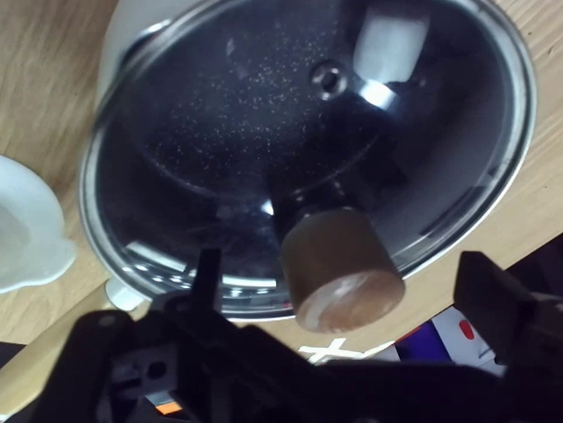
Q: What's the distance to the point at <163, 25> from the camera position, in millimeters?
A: Roughly 107 mm.
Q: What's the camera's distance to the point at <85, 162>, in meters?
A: 0.130 m.
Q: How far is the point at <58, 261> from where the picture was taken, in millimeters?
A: Somewhere near 206 mm.
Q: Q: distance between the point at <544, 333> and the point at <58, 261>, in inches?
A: Estimated: 7.8 in.
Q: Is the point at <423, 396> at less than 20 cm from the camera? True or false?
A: True.
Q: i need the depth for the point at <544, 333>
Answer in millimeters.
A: That's 100 mm.
